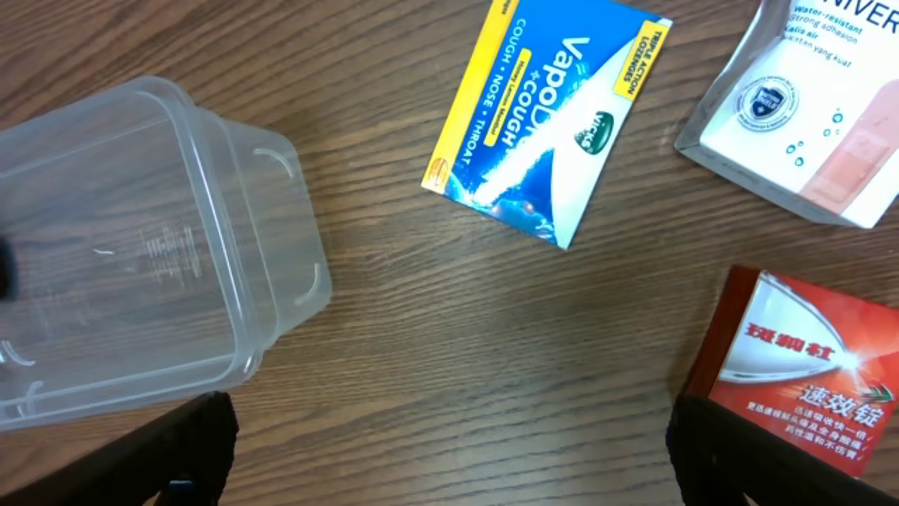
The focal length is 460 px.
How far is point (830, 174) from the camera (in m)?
0.183
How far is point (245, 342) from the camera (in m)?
0.184
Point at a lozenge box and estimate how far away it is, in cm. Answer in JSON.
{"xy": [566, 51], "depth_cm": 20.9}
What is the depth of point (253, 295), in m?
0.193
